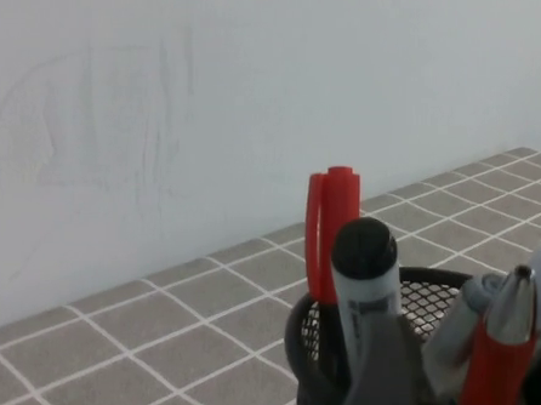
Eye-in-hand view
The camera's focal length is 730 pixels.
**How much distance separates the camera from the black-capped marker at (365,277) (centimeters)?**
16.2 centimeters

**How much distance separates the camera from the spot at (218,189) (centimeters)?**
46.0 centimeters

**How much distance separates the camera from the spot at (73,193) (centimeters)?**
38.8 centimeters

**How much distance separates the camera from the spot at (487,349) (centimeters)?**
15.0 centimeters

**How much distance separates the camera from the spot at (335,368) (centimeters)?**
19.3 centimeters

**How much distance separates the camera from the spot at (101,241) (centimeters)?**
41.0 centimeters

